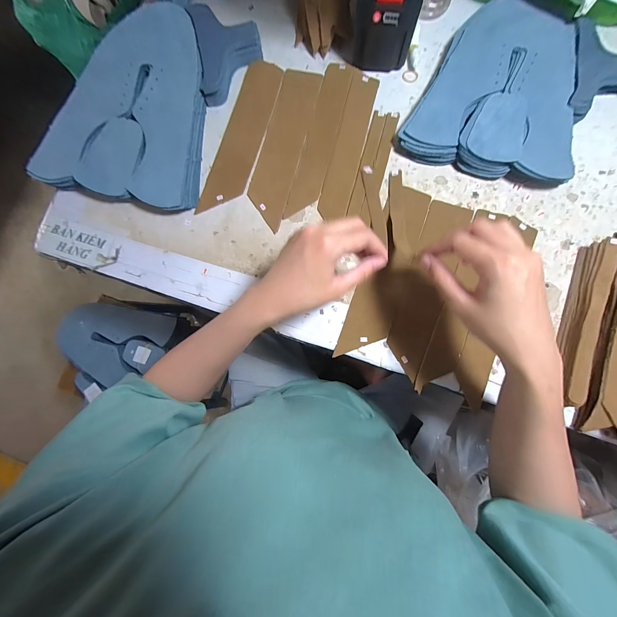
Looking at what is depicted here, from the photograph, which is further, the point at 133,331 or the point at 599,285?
the point at 133,331

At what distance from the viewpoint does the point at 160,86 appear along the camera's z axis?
0.384 meters

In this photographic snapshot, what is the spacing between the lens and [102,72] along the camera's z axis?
38.9 centimetres

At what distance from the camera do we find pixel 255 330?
26.6 cm

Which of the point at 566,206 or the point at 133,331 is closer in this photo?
the point at 566,206

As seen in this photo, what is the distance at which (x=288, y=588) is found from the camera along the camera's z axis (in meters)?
0.140

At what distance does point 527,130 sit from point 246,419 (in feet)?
1.523

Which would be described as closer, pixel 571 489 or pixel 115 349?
pixel 571 489

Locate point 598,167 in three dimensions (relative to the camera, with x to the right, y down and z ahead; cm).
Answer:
(37.3, -18.1, 35.9)

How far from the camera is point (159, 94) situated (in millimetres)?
382

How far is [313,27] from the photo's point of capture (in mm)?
383

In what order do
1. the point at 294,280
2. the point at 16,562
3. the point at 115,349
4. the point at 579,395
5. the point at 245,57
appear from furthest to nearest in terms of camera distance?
the point at 115,349, the point at 245,57, the point at 579,395, the point at 294,280, the point at 16,562

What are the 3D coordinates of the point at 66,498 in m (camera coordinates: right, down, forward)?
(-0.142, 0.111, 0.163)

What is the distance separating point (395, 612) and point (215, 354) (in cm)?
22.7

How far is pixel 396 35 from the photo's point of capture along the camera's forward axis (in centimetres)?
34.6

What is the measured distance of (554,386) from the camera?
218 millimetres

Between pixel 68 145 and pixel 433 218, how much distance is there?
0.493 metres

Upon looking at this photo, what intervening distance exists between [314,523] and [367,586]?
0.131 ft

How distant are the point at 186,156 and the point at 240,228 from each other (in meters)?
0.116

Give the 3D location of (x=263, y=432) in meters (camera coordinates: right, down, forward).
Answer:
(-0.037, 0.101, 0.229)

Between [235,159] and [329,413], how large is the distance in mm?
360

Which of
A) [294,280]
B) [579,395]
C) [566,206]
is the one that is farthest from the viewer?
[566,206]

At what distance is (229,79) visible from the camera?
1.317 ft
